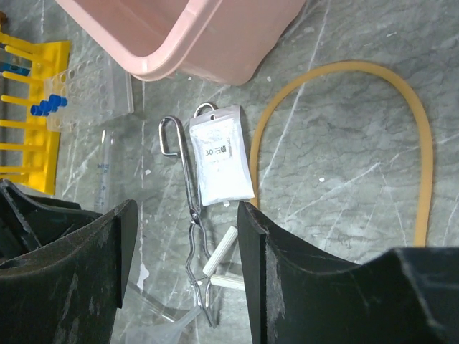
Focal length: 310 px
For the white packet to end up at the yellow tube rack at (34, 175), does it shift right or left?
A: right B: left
B

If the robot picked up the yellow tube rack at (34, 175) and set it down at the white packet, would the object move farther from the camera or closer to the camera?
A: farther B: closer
B

